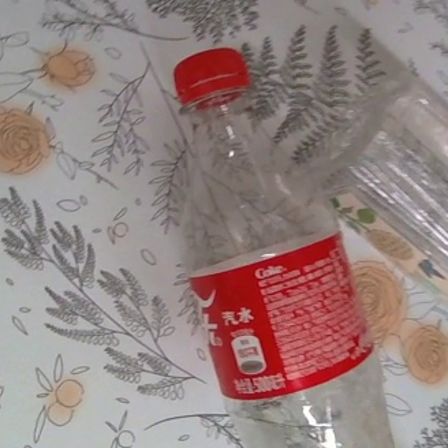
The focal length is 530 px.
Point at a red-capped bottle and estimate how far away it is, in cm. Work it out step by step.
Location: (298, 368)
Endpoints: (200, 307), (347, 263)
Span in pixels = √((347 − 200)² + (307 − 263)²) = 153 px
True span ≈ 5.5 cm
Distance = focal length × true span ÷ span in pixels = 530 × 5.5 ÷ 153 = 19.1 cm
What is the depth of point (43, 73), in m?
0.228
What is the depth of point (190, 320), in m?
0.229
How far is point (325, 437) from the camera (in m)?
0.182
